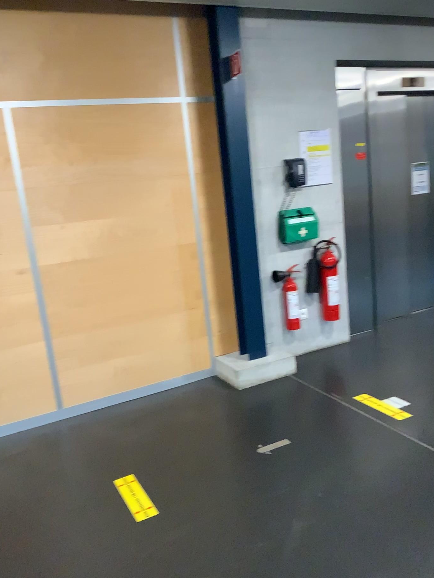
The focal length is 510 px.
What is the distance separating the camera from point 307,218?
3968mm

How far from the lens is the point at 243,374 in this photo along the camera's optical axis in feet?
12.1

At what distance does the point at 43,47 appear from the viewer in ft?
10.2

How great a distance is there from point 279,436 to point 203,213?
1693 millimetres

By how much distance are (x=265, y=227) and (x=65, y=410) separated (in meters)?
1.96

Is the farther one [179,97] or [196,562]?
[179,97]

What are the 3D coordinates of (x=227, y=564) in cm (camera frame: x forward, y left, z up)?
(198, -4, -108)

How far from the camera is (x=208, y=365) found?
3932 millimetres

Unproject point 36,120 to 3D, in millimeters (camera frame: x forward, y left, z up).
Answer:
(3138, 1123, 1050)

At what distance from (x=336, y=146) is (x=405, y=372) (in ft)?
6.15

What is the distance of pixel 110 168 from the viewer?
3.39 metres

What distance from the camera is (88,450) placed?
2.97 meters

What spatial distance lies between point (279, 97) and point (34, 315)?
2.40m

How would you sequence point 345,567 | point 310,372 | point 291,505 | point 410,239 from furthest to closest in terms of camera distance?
point 410,239, point 310,372, point 291,505, point 345,567

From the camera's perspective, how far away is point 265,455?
273 cm

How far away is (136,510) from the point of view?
2.36 meters

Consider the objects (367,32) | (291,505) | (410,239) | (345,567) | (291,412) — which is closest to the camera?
(345,567)

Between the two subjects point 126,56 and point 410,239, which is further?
point 410,239

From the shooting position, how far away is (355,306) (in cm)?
447

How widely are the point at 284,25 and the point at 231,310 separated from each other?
2.16 meters

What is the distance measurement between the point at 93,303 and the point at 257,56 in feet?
7.04

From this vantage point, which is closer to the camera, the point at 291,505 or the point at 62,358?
the point at 291,505

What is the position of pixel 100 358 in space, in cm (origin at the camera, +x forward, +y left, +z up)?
(355, 82, -49)
